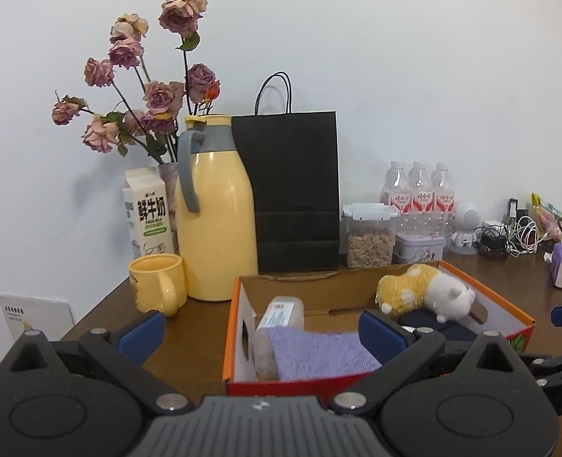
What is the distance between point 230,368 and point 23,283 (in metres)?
1.03

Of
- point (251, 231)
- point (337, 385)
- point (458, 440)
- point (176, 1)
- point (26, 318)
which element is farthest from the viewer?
point (26, 318)

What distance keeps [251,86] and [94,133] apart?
37.4 centimetres

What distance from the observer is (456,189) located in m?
0.72

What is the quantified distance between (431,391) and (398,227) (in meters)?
0.67

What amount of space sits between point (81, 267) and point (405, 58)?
3.511 feet

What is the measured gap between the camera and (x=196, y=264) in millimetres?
490

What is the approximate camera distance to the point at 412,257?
613 mm

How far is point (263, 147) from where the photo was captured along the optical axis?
0.60 m

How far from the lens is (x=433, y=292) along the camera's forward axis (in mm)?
353

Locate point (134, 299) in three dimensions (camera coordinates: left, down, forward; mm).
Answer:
(268, 130, 505)

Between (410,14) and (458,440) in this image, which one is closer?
(458,440)

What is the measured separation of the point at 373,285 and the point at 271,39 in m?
0.59

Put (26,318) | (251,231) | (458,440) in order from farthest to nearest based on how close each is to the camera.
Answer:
1. (26,318)
2. (251,231)
3. (458,440)

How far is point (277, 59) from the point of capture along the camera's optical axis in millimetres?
649

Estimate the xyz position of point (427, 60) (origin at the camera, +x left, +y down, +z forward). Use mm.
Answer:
(-385, -435, 641)

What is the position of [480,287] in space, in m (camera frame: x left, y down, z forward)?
(-0.271, 0.076, 0.344)

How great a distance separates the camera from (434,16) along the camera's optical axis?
607 millimetres

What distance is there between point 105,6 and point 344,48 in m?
0.69

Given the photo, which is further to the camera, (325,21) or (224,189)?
(325,21)

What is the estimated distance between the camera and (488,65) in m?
0.63

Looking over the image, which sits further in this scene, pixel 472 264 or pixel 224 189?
pixel 472 264

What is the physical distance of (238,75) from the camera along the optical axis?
2.157 ft
